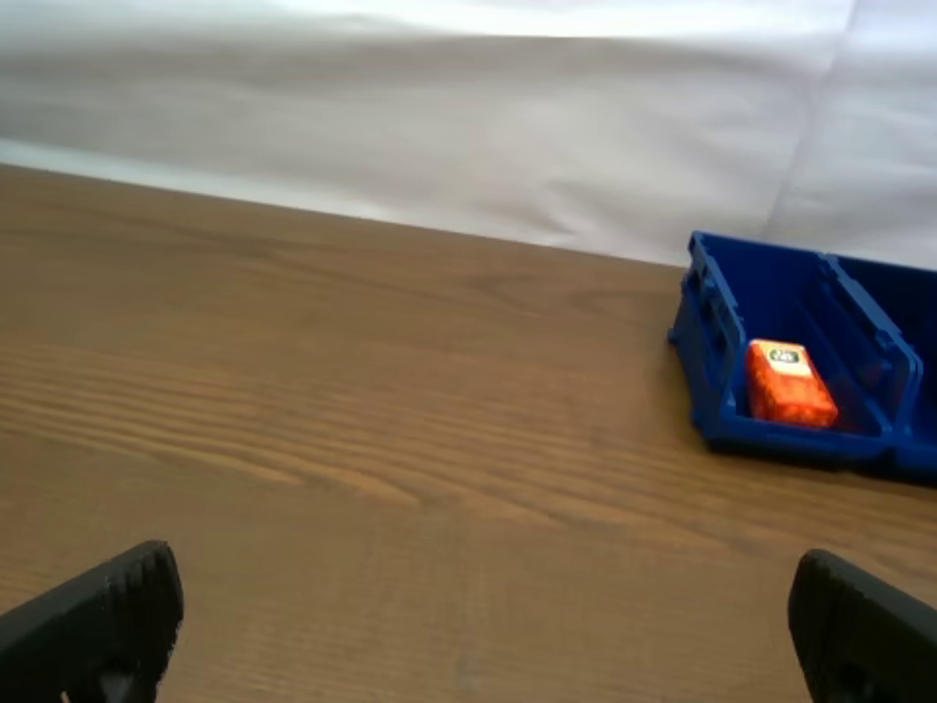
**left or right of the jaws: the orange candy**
right

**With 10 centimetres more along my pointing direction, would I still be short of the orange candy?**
yes

